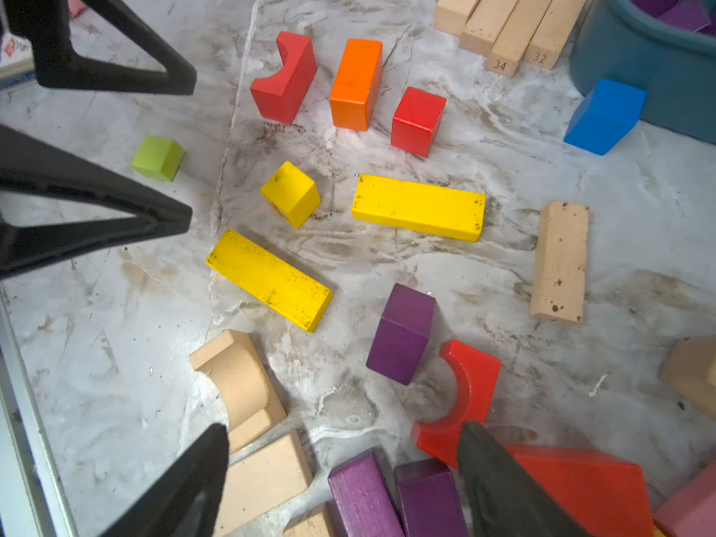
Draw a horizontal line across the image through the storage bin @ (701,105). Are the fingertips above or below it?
below
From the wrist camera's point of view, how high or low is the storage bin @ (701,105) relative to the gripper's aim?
87 mm up
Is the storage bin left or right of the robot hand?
right
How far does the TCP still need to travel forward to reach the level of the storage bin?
roughly 150 mm
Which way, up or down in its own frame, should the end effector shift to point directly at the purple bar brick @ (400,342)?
down
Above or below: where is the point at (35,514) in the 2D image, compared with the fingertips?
below
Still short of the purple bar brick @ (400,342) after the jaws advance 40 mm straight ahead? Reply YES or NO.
YES
